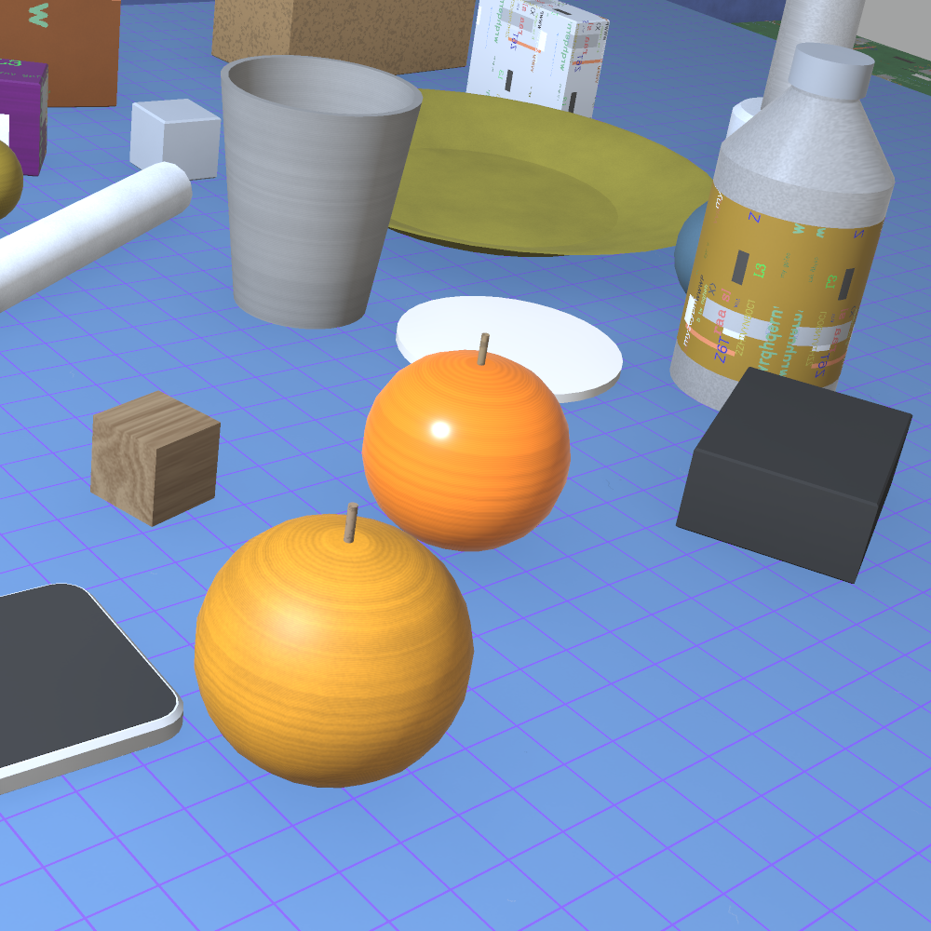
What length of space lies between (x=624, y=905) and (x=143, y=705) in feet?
0.436

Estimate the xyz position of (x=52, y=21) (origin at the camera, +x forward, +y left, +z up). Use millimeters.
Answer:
(832, 216, 232)

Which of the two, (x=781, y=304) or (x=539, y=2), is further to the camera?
(x=539, y=2)

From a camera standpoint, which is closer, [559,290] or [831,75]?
[831,75]

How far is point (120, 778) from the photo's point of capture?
400 mm

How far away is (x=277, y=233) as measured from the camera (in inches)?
24.75

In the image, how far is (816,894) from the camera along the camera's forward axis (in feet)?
1.312

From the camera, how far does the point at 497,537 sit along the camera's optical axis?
498 millimetres

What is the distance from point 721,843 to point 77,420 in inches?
10.80

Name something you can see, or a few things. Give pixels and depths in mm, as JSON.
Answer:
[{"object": "block", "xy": [175, 137], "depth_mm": 769}, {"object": "cup", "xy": [311, 182], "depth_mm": 614}]

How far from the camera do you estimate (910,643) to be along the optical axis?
1.670 feet

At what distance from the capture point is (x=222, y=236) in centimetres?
72.9

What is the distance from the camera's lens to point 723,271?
24.48 inches

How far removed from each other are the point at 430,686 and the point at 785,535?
197 millimetres

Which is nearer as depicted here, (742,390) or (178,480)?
(178,480)

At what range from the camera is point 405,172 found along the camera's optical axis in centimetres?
83.3

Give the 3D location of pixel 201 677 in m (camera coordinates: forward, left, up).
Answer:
(0.391, 0.065, -0.052)

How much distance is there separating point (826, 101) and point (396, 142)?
165 millimetres
